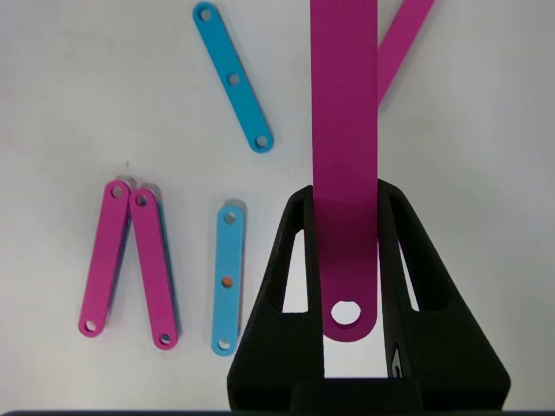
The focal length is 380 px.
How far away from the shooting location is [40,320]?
33.3 cm

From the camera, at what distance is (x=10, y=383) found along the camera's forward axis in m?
0.34

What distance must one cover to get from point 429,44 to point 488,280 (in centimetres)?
18.6

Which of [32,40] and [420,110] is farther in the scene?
[32,40]

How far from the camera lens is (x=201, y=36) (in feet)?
0.94

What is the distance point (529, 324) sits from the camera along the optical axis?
27.3 centimetres

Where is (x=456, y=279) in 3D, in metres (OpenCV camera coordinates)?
(0.139, 0.056, 0.279)

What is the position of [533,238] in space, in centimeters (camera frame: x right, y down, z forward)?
(19.6, 2.4, 26.9)

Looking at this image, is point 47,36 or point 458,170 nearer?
point 458,170

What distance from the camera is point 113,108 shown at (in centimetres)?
30.8

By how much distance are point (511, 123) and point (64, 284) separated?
14.83 inches

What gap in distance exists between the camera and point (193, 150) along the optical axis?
11.88 inches

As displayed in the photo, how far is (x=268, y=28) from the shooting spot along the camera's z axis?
28.7 cm

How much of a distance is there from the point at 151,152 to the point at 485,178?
0.850 feet

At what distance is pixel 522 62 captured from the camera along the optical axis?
0.26 m

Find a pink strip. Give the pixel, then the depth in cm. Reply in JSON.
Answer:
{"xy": [344, 145], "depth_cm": 11.6}

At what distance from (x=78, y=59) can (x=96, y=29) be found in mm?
27
